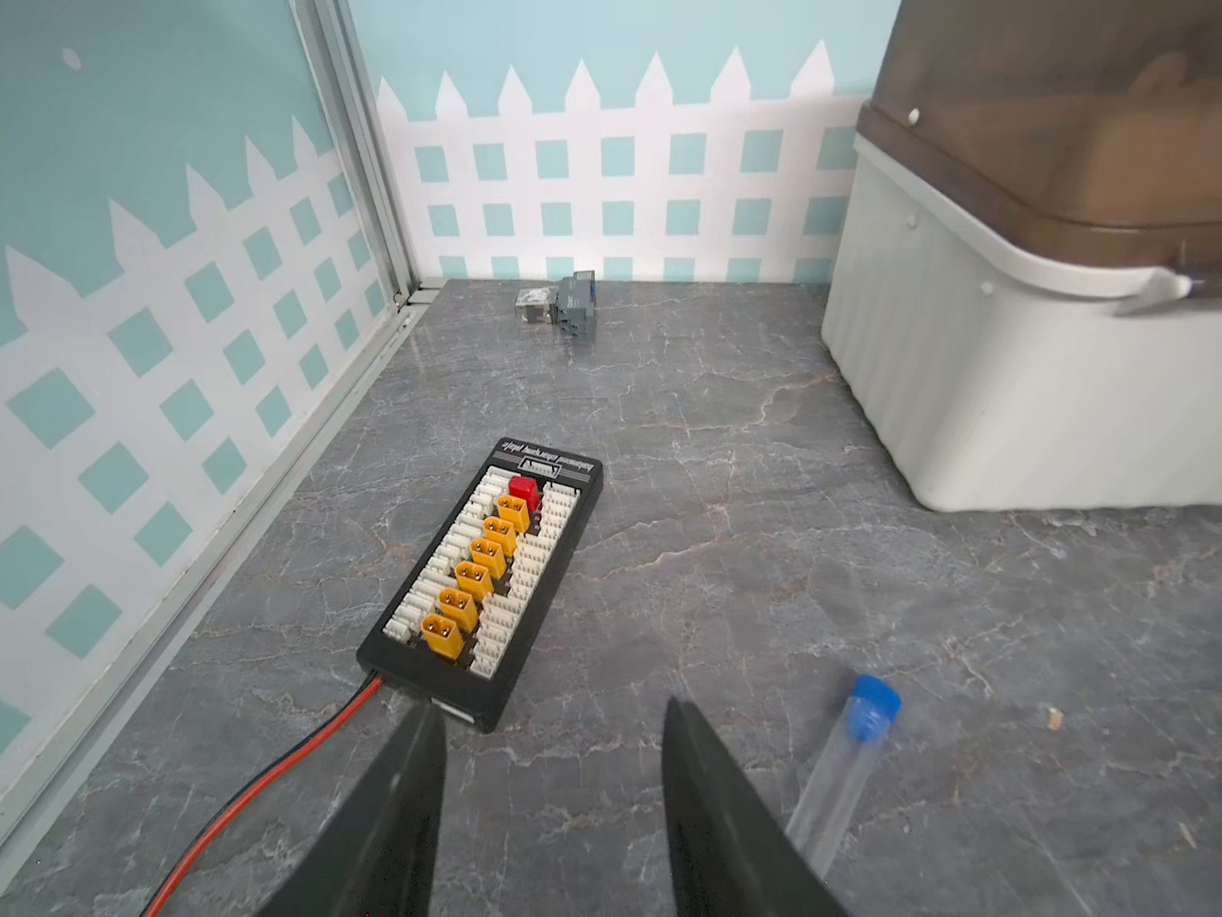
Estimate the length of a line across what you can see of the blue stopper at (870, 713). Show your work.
Physical span ≈ 2.3 cm
Opposite edges: (860, 741), (883, 681)
Span in the image = √((883 − 860)² + (741 − 681)²) = 64 px
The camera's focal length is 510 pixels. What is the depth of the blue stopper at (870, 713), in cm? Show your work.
Depth = focal length × physical span / span in the image = 510 × 2.3 / 64 = 18.3 cm
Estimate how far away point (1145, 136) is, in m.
0.153
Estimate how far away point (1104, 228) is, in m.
0.164
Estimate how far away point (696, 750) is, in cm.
7.9
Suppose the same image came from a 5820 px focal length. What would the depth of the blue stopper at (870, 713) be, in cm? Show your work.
Depth = focal length × physical span / span in the image = 5820 × 2.3 / 64 = 209.2 cm
